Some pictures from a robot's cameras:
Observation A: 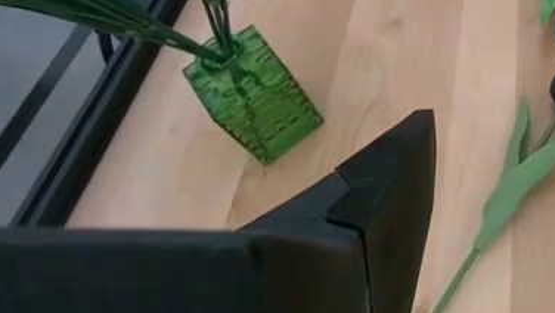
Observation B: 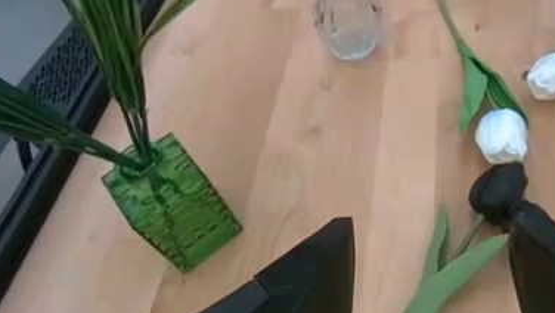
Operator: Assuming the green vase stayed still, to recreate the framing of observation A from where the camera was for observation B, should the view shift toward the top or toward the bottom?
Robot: Toward the bottom.
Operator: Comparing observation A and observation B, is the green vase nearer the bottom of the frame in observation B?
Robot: Yes.
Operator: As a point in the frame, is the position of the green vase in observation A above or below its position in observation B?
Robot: Above.
